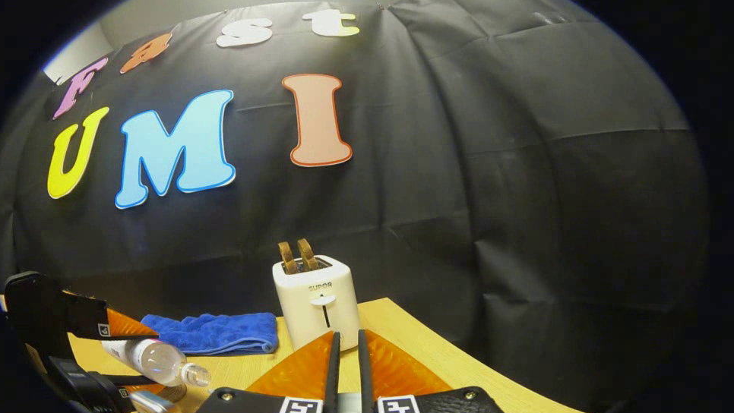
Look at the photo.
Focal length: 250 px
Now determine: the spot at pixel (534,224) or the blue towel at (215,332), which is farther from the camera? The spot at pixel (534,224).
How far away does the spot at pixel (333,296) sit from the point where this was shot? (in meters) It's roughly 0.318 m from the lens.
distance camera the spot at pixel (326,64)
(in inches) The depth is 24.5 in.
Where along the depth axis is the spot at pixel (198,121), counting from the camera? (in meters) Roughly 0.458 m.
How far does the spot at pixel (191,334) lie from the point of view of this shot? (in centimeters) The depth is 30.8 cm.
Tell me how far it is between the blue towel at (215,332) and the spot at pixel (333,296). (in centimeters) It's about 25.9 cm.
